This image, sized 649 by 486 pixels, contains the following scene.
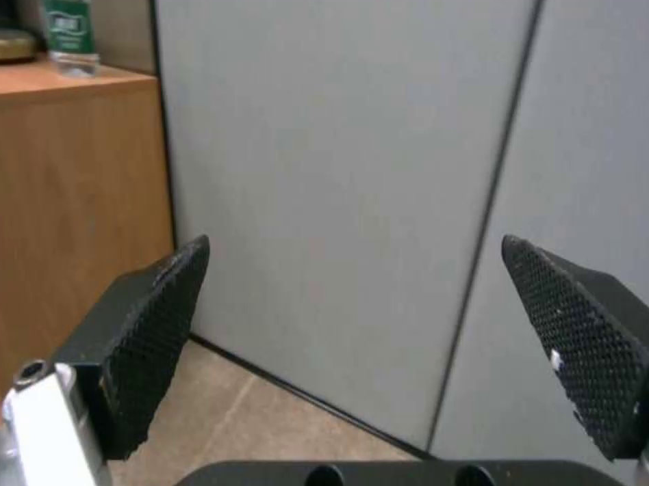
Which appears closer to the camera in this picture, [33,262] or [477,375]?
[33,262]

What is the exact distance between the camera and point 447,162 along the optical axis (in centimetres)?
45.9

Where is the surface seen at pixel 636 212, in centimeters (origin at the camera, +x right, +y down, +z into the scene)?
(37.4, -2.7, 39.7)

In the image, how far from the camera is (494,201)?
454 millimetres

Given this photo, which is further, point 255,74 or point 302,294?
point 302,294

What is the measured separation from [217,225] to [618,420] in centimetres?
64.7

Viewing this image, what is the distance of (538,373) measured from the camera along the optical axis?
0.517 metres

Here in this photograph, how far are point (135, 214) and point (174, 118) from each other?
0.480 ft

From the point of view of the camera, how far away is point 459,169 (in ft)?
1.497

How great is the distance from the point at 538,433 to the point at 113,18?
2.957 feet

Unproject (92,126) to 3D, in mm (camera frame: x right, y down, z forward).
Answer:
(-346, -131, 495)

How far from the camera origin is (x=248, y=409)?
2.172 ft

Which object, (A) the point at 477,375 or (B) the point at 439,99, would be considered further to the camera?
(A) the point at 477,375

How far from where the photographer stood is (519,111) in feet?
1.335

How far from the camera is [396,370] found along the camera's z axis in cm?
62.1

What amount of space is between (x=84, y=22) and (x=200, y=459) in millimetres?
563

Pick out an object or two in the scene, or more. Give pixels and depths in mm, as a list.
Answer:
- green label (69, 31): 489 mm
- wooden nightstand (71, 189): 484 mm

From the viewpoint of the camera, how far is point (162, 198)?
0.654 m
